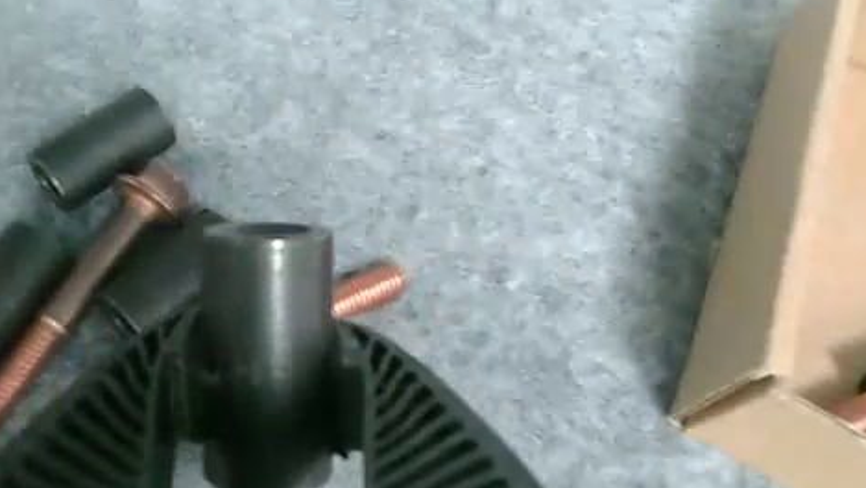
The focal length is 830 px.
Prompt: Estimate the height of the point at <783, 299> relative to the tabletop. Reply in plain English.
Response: Its height is 0.040 metres.

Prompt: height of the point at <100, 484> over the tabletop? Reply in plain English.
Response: Its height is 0.093 metres.

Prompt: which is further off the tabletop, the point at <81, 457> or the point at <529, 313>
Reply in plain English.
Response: It's the point at <81, 457>.

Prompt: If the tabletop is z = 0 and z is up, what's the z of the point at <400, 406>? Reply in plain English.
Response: It's 0.087 metres up.

